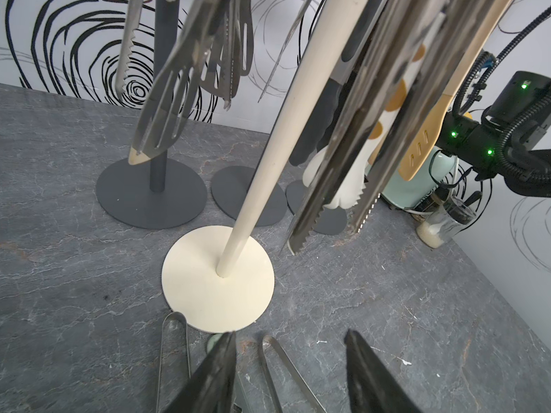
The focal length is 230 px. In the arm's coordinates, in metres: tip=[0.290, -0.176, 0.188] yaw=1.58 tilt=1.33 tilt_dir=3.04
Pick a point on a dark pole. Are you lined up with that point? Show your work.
Dark pole: pixel (167, 13)
Spot straight below the gripper: below the picture
Offset right in the picture ≈ -0.132 m
Offset up in the picture ≈ 0.222 m
Picture right, in the arm's axes = (cos(yaw), sin(yaw)) = (cos(1.58), sin(1.58)) = (-0.009, 1.000)
Picture up, in the arm's axes = (-sin(yaw), cos(yaw)) = (-1.000, -0.009)
Move = offset right · picture right + offset up · picture up = -0.132 · (-0.009, 1.000) + 0.222 · (-1.000, -0.009) = (-0.221, -0.134) m
Goal = tip + move = (0.290, -0.176) + (-0.221, -0.134) = (0.069, -0.310) m
Length of the move = √((-0.221)² + (-0.134)²) = 0.258 m
Lined up (within 0.02 m)? 0.258 ≥ 0.02, so no
